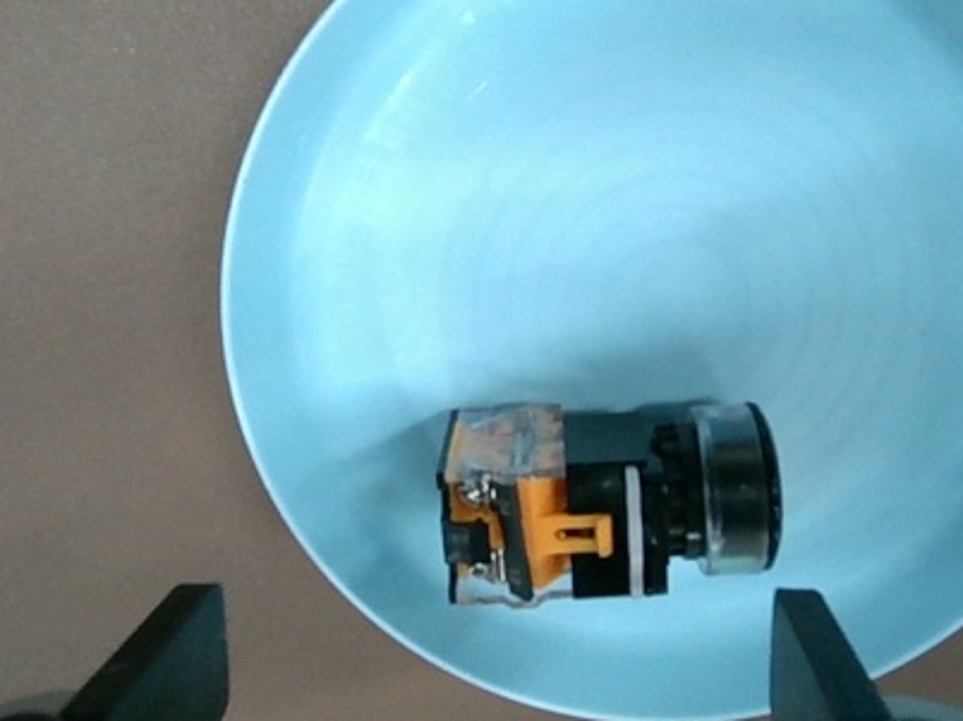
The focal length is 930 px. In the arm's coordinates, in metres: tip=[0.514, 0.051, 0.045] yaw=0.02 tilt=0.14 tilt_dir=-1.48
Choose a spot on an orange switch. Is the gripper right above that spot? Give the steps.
Orange switch: at (609, 504)
Where the gripper would land: (502, 584)
Error right in the image ≈ 0.021 m
Error up in the image ≈ 0.018 m
Image right, in the arm's axes = (cos(yaw), sin(yaw)) = (cos(0.02), sin(0.02)) = (1.000, 0.020)
Image up, in the arm's axes = (-sin(yaw), cos(yaw)) = (-0.020, 1.000)
Move = error right × image right + error up × image up = 0.021 × (1.000, 0.020) + 0.018 × (-0.020, 1.000) = (0.021, 0.018) m
Goal = tip + move = (0.514, 0.051) + (0.021, 0.018) = (0.535, 0.069) m
Distance to move = √(0.021² + 0.018²) = 0.028 m
Lined up (within 0.02 m)? 0.028 ≥ 0.02, so no
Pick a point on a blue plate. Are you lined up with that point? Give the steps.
Blue plate: at (789, 63)
Where the gripper would land: (502, 584)
Error right in the image ≈ 0.060 m
Error up in the image ≈ 0.099 m
Image right, in the arm's axes = (cos(yaw), sin(yaw)) = (cos(0.02), sin(0.02)) = (1.000, 0.020)
Image up, in the arm's axes = (-sin(yaw), cos(yaw)) = (-0.020, 1.000)
Move = error right × image right + error up × image up = 0.060 × (1.000, 0.020) + 0.099 × (-0.020, 1.000) = (0.058, 0.100) m
Goal = tip + move = (0.514, 0.051) + (0.058, 0.100) = (0.572, 0.151) m
Distance to move = √(0.058² + 0.100²) = 0.116 m
Lined up (within 0.02 m)? 0.116 ≥ 0.02, so no
